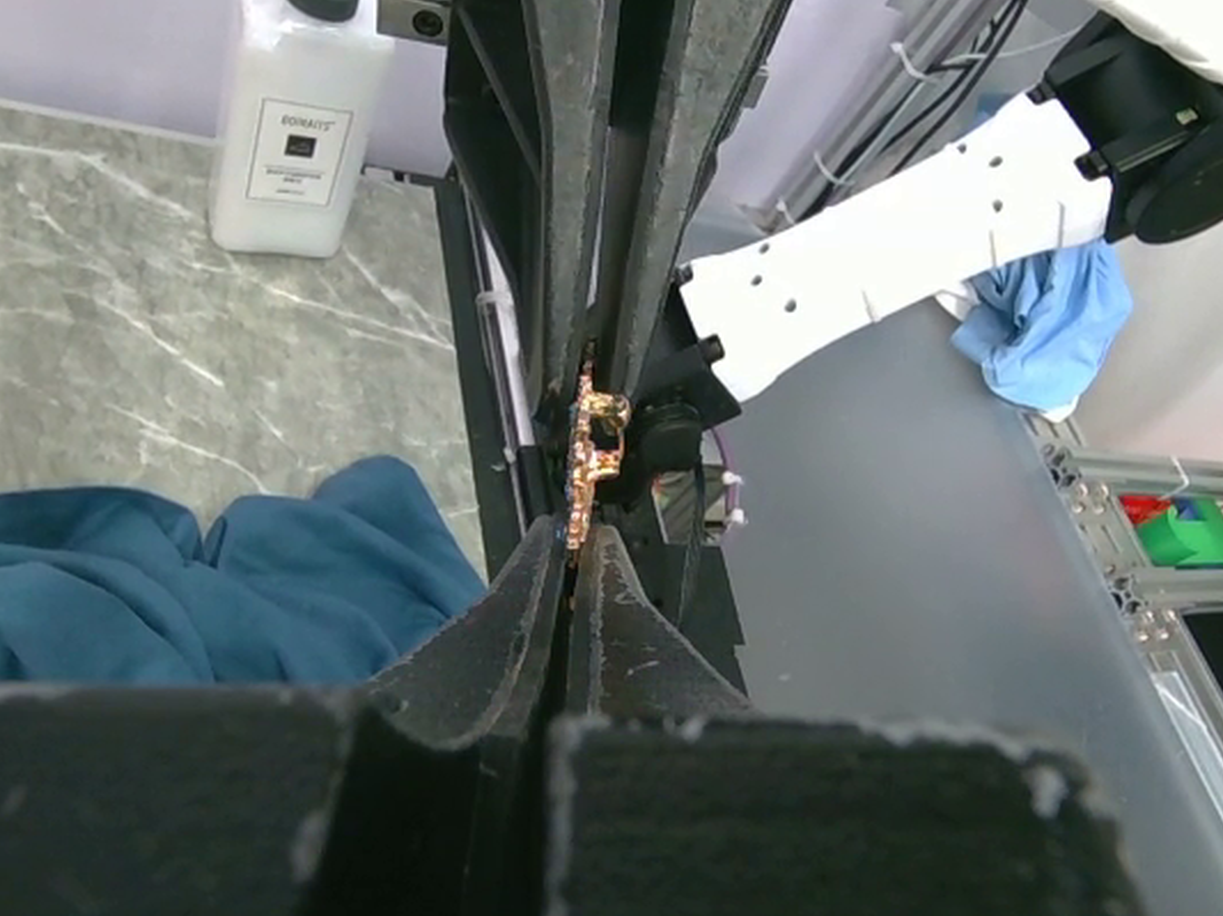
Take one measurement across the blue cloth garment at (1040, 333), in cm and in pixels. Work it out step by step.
True span ≈ 14.7 cm
Edges: (968, 357), (1132, 303)
Apparent span = √((1132 − 968)² + (357 − 303)²) = 173 px
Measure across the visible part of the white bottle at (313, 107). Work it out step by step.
True span ≈ 7.4 cm
Edges: (223, 96), (371, 114)
Apparent span = √((371 − 223)² + (114 − 96)²) = 149 px
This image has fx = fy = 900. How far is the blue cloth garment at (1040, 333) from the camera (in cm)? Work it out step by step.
Depth = focal length × true span ÷ apparent span = 900 × 14.7 ÷ 173 = 76.5 cm
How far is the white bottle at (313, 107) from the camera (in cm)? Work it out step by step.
Depth = focal length × true span ÷ apparent span = 900 × 7.4 ÷ 149 = 44.7 cm
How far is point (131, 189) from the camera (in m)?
0.535
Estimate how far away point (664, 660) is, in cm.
8.9
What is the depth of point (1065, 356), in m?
0.796
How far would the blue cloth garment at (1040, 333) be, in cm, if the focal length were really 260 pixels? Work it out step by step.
Depth = focal length × true span ÷ apparent span = 260 × 14.7 ÷ 173 = 22.1 cm
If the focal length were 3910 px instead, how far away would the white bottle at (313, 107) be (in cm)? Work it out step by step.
Depth = focal length × true span ÷ apparent span = 3910 × 7.4 ÷ 149 = 194.2 cm
